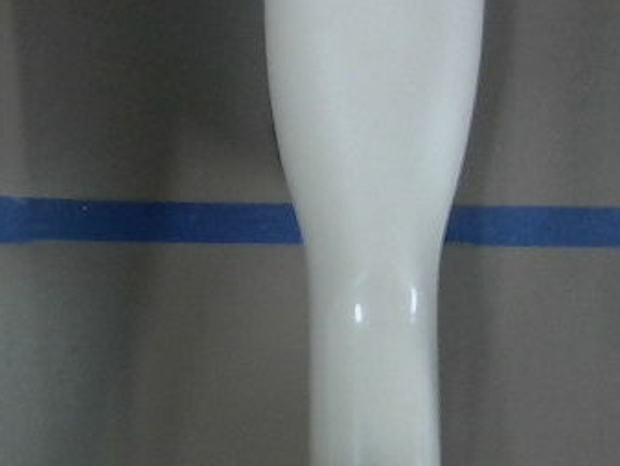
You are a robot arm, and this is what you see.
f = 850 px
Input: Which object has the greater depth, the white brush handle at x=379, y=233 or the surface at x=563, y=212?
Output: The surface at x=563, y=212.
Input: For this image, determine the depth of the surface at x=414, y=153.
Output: 149 mm.
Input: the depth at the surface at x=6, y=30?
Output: 195 mm.
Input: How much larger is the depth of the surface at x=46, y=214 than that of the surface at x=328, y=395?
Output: 51 mm.
